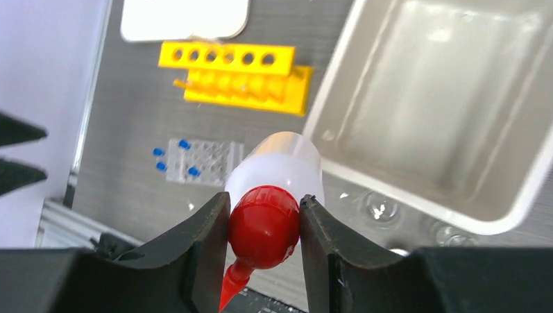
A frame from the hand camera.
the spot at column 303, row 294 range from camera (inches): 18
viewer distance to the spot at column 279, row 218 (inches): 5
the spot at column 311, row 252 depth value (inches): 4
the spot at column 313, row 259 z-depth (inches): 4
